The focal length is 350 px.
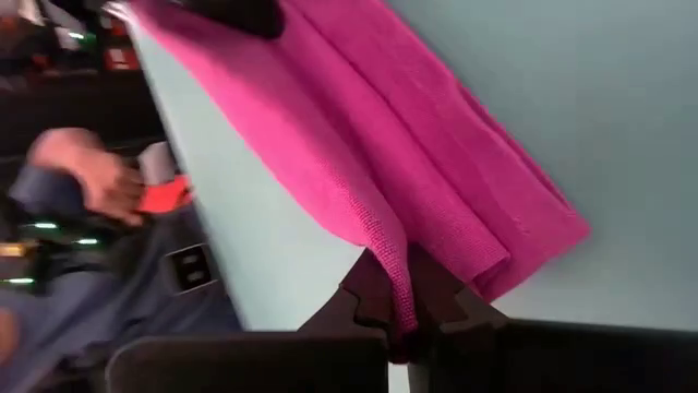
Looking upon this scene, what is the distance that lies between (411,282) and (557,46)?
7.0 centimetres

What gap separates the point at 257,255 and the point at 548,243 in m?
0.256

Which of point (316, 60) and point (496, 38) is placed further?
point (316, 60)

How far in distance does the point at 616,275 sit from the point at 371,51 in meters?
0.111

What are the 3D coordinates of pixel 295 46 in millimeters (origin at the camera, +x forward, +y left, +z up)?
(158, 25, 69)

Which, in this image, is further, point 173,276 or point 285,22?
point 173,276

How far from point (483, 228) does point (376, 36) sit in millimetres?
84

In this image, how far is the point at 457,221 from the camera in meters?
0.118

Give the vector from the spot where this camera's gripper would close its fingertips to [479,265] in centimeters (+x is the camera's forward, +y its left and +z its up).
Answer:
(0.4, -3.1, -0.3)

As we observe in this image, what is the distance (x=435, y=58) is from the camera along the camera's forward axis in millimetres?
122

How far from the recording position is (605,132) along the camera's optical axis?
3.38 inches

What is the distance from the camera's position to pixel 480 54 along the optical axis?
106 millimetres

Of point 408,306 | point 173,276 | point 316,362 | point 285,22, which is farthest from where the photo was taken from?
point 173,276

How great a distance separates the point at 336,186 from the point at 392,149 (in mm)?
28

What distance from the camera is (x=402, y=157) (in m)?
0.128

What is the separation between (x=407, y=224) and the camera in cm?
12.4

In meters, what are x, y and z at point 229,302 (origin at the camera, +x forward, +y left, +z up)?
(0.438, 0.151, -0.130)

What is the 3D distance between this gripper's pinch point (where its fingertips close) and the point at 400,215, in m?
0.022

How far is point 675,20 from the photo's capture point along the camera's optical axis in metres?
0.071

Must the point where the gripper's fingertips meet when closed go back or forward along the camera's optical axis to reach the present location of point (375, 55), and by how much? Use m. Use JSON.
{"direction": "forward", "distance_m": 0.030}

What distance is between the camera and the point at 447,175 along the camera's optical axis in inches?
4.95

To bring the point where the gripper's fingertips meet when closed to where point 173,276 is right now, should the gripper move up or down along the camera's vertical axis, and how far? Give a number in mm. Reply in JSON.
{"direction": "down", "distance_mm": 74}

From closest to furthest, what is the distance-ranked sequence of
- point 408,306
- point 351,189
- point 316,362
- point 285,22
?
point 316,362, point 408,306, point 351,189, point 285,22

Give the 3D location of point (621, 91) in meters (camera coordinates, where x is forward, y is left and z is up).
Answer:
(0.081, -0.063, 0.025)

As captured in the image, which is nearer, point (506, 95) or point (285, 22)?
point (506, 95)

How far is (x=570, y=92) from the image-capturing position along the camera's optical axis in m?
0.090

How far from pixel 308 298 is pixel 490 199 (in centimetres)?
17.3
